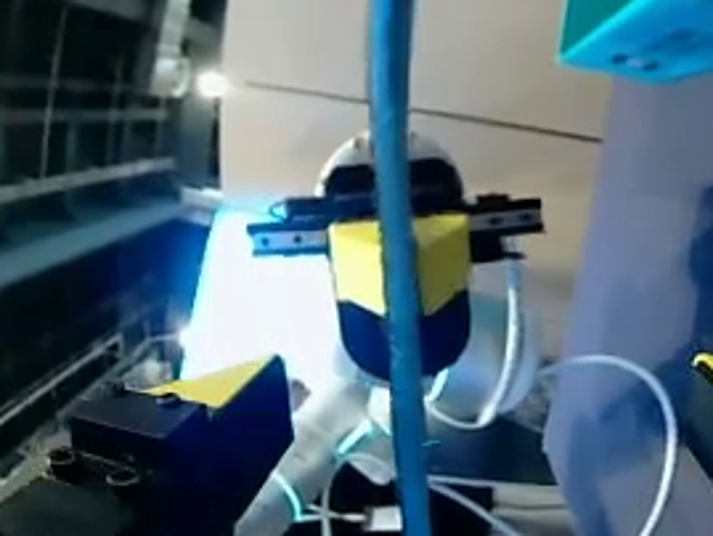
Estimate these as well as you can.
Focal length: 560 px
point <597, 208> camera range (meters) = 0.8
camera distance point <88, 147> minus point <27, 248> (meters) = 0.7
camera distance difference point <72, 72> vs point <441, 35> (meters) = 2.8
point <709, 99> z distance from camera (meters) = 0.5
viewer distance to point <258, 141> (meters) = 2.1
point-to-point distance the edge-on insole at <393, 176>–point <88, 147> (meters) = 5.8
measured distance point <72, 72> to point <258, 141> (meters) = 3.6
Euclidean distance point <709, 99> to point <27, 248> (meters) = 5.2
